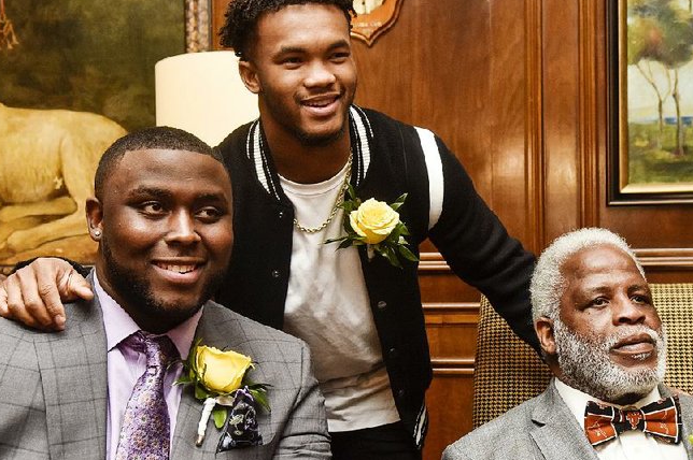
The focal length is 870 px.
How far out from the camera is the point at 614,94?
3783 millimetres

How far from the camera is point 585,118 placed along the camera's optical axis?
150 inches

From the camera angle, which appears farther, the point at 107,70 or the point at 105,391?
the point at 107,70

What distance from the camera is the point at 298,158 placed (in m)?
2.47

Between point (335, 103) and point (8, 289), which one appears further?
point (335, 103)

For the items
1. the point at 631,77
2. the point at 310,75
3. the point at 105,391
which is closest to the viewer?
the point at 105,391

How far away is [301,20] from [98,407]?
115 centimetres

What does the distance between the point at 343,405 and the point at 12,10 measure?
288 centimetres

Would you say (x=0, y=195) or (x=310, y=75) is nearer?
(x=310, y=75)

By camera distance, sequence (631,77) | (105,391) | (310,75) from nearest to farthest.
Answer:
1. (105,391)
2. (310,75)
3. (631,77)

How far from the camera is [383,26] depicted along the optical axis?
3.99 m

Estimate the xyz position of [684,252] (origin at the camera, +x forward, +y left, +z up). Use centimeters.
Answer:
(375, -148, -10)

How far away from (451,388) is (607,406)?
1593 millimetres

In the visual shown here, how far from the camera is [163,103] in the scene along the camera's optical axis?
3464mm

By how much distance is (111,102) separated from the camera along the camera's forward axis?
168 inches

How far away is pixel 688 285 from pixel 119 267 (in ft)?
6.19

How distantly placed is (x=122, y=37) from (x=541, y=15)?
200 centimetres

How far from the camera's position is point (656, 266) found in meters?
3.77

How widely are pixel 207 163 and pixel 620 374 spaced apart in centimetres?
127

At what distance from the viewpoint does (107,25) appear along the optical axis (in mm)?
4267

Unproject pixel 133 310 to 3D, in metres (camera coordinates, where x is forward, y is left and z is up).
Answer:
(2.00, 0.49, -0.18)

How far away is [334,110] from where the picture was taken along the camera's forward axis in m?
2.36

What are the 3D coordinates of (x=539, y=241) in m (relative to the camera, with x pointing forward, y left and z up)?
(3.91, -0.88, -0.05)
